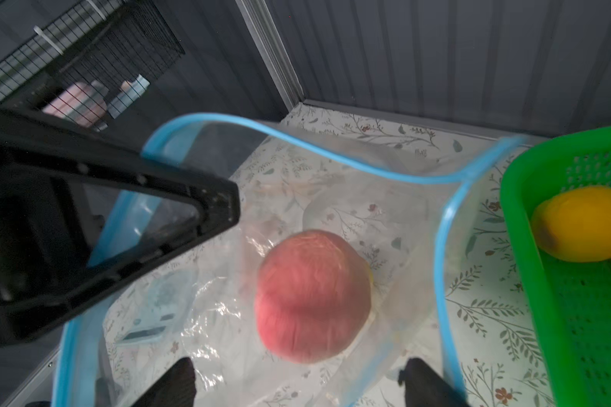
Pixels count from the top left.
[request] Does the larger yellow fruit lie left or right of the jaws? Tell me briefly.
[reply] Aligning the TCP with the larger yellow fruit requires a shift to the right.
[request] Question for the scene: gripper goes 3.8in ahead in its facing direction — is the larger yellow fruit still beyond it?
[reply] yes
